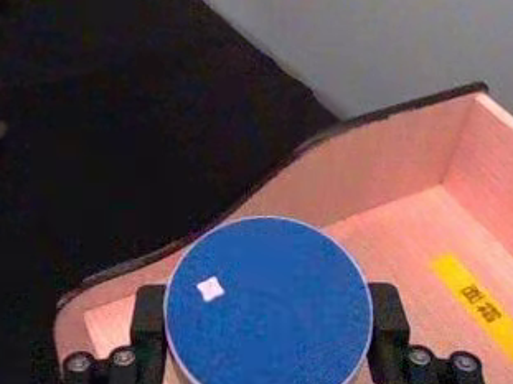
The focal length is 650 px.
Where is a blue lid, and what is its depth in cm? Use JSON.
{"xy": [266, 312], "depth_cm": 14.7}
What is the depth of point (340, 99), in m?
0.477
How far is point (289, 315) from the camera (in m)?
0.147
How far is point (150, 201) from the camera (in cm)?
39.8
